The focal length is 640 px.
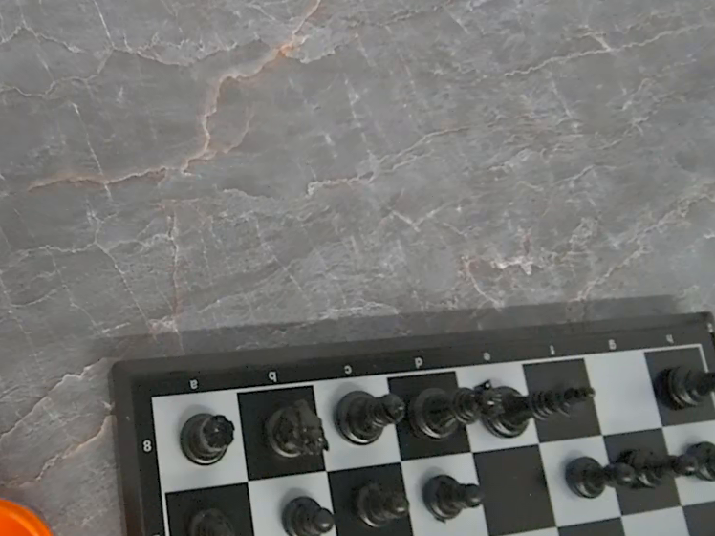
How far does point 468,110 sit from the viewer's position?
353mm

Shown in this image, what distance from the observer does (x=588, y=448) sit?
29.8 centimetres

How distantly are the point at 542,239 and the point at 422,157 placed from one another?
69 mm

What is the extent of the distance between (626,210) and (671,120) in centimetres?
6.3

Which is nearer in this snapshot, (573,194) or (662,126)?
(573,194)

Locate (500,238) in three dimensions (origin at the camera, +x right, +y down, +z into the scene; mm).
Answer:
(62, -11, 336)

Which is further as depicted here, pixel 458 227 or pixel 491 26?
pixel 491 26

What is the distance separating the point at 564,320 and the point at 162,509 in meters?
0.21

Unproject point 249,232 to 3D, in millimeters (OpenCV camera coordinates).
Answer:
(-48, -14, 280)

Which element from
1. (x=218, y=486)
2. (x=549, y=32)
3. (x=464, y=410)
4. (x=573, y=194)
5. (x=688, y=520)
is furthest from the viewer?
(x=549, y=32)

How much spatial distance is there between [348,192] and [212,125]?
0.07 metres

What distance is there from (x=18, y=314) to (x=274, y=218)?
11.7 centimetres

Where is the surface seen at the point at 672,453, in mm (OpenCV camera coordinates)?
(131, 78, 316)

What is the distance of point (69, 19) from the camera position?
27.5 centimetres

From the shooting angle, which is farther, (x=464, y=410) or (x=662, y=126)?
(x=662, y=126)

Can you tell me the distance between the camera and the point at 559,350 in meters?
0.31

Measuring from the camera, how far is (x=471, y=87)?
0.36 meters

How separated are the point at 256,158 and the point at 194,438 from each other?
0.13 m

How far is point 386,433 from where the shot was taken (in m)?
0.26

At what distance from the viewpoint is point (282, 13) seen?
0.32 meters

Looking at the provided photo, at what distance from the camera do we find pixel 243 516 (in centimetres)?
22.4

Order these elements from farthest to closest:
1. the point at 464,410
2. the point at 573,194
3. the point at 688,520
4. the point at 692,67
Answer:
the point at 692,67, the point at 573,194, the point at 688,520, the point at 464,410

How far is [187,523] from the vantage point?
0.21 meters
